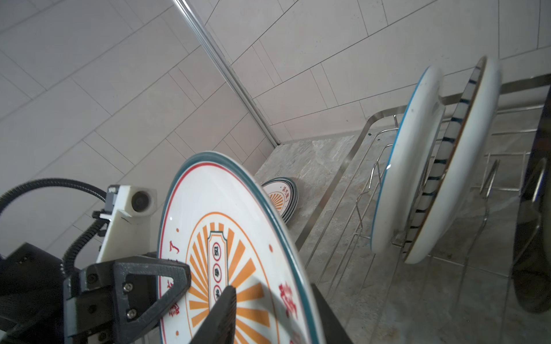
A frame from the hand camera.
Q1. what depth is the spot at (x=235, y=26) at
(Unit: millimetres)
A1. 601 mm

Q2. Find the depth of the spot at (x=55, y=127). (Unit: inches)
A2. 18.9 in

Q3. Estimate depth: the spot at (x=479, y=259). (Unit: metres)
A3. 0.238 m

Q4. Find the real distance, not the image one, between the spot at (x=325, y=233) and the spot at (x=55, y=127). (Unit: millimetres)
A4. 712 mm

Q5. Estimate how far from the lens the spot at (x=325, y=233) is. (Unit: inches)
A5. 15.1 in

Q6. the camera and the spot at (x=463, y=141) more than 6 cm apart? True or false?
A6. True

